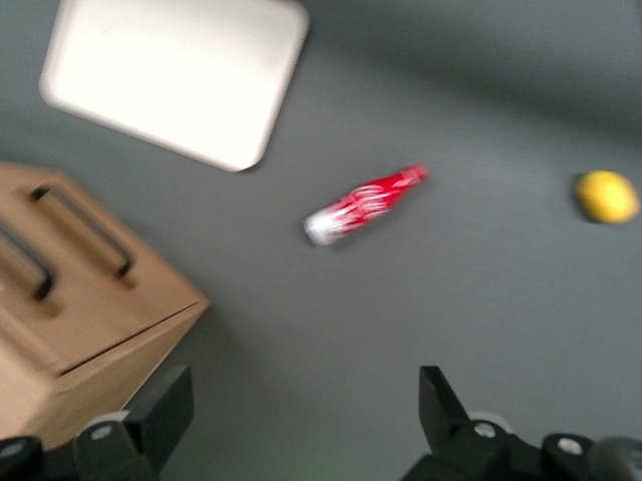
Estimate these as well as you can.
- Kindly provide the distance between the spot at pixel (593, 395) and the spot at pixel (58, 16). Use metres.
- ~1.063 m
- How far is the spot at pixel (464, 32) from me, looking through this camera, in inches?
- ~22.9 in
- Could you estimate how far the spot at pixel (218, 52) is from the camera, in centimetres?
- ~60.8 cm
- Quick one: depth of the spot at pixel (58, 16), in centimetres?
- ~61.9 cm
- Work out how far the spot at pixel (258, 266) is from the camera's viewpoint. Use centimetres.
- ~64.0 cm
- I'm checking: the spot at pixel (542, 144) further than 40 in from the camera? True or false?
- false
